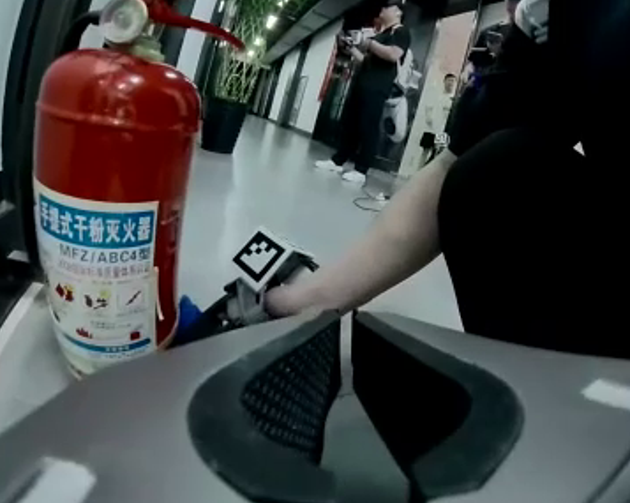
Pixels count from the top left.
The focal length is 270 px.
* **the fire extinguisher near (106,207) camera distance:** 0.150 metres.
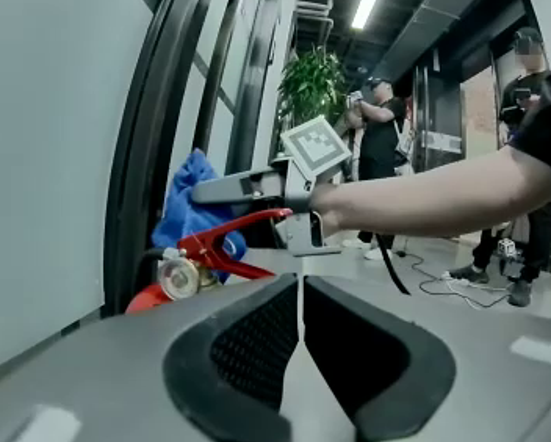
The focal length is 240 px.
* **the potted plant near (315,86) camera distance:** 1.721 metres.
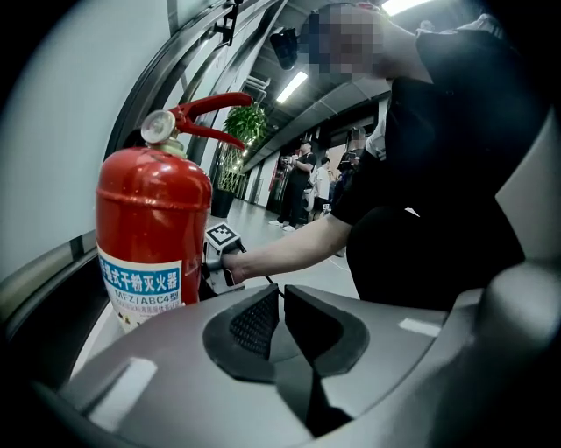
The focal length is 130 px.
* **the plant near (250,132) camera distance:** 1.617 metres.
